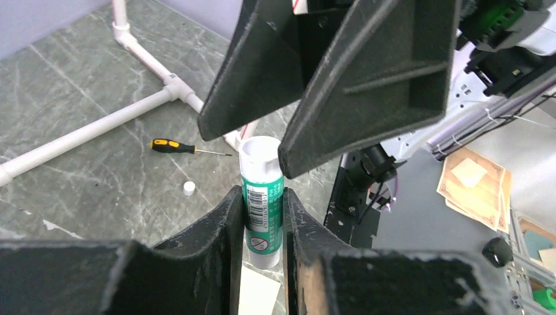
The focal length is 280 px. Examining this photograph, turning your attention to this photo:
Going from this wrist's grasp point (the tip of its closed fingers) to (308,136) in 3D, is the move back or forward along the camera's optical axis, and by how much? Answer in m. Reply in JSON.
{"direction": "back", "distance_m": 0.054}

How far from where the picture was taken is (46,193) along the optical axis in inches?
17.50

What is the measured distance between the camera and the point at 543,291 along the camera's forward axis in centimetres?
72.5

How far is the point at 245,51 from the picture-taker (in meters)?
0.144

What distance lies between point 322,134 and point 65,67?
26.61 inches

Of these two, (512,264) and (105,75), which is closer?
(105,75)

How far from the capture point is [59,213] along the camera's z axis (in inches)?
17.21

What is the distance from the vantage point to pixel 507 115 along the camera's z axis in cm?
70.6

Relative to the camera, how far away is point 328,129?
10.0 centimetres

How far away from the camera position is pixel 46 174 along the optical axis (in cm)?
45.9

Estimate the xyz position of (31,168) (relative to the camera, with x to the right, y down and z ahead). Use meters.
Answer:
(-0.398, 0.015, 0.453)

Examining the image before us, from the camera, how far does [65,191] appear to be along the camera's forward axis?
45.5cm

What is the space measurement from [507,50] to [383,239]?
0.417 m

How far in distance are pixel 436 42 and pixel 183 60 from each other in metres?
0.690

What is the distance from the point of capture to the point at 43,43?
0.583 metres

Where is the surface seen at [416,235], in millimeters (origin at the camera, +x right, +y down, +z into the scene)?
(332, 183, 672)

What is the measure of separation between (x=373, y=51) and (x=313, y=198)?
0.538m

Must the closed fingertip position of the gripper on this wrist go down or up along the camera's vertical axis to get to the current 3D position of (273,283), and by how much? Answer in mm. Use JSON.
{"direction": "down", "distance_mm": 202}

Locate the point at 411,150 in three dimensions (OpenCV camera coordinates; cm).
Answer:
(25.4, -1.7, 53.3)

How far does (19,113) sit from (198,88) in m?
0.333

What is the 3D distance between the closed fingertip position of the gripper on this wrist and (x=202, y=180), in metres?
0.428

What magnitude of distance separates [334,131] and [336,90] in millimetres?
15

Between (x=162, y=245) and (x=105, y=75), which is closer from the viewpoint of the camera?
(x=162, y=245)

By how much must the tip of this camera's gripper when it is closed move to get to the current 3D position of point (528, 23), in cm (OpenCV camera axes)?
(19.3, -11.9, 6.0)

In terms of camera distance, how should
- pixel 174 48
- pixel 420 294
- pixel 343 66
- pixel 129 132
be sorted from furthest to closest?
pixel 174 48, pixel 129 132, pixel 343 66, pixel 420 294

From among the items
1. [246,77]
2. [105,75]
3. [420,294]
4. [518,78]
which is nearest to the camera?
[420,294]

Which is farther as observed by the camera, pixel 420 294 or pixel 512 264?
pixel 512 264
